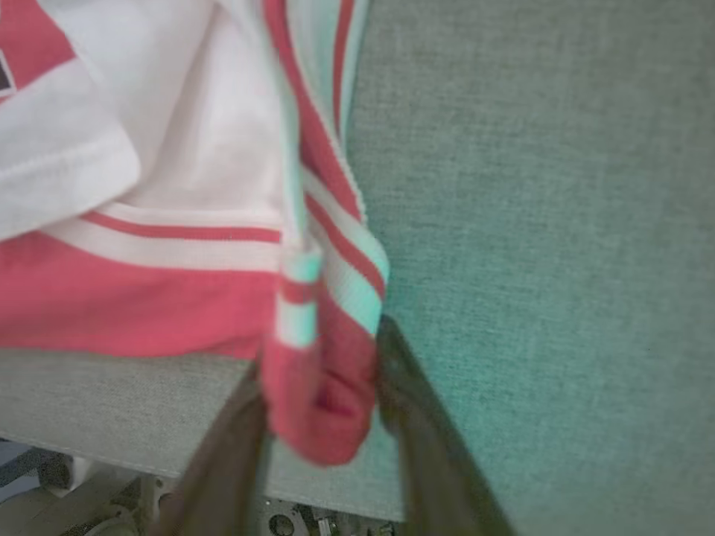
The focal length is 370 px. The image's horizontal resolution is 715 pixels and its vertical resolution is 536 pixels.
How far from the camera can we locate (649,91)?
9.7 centimetres

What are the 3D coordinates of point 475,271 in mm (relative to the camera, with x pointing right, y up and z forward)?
(33, -1, 106)

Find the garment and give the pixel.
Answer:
(74, 298)

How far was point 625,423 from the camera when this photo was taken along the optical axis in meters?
0.103

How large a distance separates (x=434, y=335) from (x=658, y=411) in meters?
0.063

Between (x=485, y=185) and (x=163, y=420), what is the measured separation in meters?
0.134

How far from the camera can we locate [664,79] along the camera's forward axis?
0.097m

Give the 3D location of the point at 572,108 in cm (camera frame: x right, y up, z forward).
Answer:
(5.4, 4.0, 9.9)

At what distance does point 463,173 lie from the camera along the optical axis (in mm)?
104

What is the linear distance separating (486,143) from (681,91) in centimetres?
4.7

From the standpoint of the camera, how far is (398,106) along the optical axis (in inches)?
4.07

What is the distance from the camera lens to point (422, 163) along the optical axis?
0.344ft

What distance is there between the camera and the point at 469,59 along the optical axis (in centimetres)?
10.1

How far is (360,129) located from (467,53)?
0.107ft

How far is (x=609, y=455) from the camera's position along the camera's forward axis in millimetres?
104
